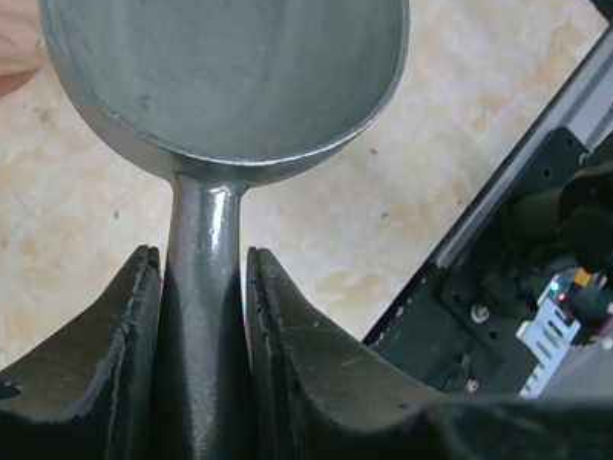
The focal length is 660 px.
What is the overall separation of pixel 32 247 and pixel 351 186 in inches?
9.26

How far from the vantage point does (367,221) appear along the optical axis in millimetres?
508

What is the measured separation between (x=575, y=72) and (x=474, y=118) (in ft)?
0.416

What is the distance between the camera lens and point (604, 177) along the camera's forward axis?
0.432 m

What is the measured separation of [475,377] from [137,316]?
451 mm

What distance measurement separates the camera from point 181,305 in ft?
0.387

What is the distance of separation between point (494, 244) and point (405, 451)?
1.692 feet

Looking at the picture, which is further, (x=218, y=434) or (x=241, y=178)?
(x=241, y=178)

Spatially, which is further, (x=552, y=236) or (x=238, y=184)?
(x=552, y=236)

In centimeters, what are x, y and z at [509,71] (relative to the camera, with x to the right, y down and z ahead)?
(17.2, -13.7, 59.0)

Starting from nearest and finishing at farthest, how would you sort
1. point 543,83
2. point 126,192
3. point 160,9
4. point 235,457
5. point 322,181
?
point 235,457
point 160,9
point 126,192
point 322,181
point 543,83

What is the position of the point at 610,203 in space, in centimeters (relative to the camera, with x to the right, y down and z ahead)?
(18.4, -1.8, 43.8)

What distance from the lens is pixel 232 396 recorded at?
0.364 feet

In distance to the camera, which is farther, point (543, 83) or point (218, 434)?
point (543, 83)

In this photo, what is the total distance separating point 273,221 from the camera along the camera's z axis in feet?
1.558

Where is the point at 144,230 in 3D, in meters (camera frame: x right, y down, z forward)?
(-0.108, 0.001, 0.433)

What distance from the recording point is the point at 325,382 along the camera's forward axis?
0.081m

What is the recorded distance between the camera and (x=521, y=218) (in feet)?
1.732

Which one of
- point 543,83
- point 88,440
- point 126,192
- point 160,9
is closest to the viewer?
point 88,440

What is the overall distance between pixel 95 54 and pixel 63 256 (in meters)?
0.296

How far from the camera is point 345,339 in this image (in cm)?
9.8

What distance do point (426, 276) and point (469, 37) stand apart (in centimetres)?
21.1

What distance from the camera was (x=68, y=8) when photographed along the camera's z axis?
0.133 metres
